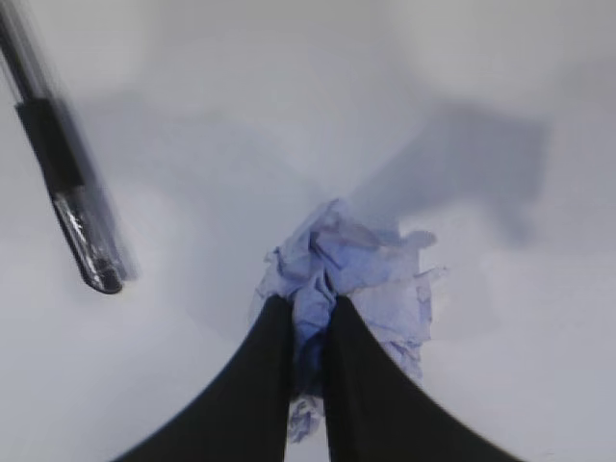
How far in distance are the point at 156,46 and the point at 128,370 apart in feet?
0.393

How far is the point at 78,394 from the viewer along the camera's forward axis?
0.189 meters

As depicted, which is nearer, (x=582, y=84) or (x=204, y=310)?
(x=582, y=84)

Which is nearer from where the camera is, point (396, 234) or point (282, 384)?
point (282, 384)

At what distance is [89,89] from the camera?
0.157m

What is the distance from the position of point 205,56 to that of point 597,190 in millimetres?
129

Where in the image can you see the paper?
(366, 265)

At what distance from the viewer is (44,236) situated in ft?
0.566

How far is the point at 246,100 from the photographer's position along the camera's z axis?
0.497 feet

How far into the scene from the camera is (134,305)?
0.176 meters

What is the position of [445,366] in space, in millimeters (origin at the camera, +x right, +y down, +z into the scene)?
(48, 54, 168)

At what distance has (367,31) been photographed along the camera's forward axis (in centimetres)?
14.2

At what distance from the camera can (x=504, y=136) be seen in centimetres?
14.6

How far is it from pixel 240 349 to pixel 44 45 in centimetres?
12.5

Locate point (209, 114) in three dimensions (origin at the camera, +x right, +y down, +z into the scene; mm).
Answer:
(-33, -32, 154)

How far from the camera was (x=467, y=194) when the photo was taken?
0.497 ft

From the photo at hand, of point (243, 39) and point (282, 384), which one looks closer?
point (282, 384)

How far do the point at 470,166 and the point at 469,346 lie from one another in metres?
0.063
